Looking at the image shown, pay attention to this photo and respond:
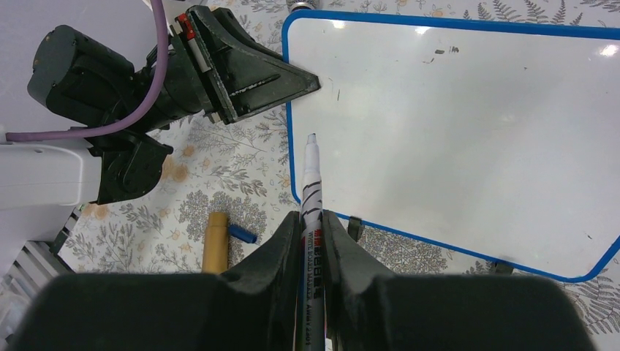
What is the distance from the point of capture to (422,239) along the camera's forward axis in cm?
33.7

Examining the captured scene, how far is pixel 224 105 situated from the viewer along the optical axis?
0.928 feet

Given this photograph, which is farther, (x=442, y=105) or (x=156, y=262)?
(x=156, y=262)

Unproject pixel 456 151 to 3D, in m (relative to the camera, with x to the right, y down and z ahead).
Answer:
(0.122, -0.024, 0.268)

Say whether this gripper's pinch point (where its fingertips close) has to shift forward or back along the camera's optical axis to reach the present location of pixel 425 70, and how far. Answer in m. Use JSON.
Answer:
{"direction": "forward", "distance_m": 0.091}

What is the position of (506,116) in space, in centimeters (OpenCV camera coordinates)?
(14.6, -4.7, 23.7)

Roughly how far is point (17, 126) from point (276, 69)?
1.658 ft

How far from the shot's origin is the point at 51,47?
0.816 feet

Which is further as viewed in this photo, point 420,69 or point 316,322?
point 420,69

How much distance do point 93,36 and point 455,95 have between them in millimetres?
610

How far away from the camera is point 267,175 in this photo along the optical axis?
0.447m

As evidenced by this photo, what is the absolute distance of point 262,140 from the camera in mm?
466

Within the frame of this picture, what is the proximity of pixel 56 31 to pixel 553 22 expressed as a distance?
50.7 cm

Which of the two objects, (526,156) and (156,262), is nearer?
(526,156)

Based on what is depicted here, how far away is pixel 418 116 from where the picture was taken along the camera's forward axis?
265mm

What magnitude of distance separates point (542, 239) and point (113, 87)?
1.300 ft

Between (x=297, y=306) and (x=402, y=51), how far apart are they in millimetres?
205

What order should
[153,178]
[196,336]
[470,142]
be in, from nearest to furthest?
[196,336], [470,142], [153,178]

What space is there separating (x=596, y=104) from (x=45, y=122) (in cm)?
73.0

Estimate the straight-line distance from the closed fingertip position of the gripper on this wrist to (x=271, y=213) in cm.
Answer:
28.7

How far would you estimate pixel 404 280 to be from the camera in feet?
0.111

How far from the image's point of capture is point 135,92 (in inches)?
11.19

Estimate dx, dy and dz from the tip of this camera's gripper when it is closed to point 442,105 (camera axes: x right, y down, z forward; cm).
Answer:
(10.4, -7.7, 10.2)

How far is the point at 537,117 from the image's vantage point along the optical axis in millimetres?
228

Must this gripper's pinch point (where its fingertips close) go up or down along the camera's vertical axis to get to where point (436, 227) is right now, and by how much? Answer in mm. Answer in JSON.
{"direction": "down", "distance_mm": 30}

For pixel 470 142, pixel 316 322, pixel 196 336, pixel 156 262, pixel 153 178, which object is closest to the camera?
pixel 196 336

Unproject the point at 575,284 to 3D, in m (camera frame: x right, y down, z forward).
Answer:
(0.251, 0.100, 0.299)
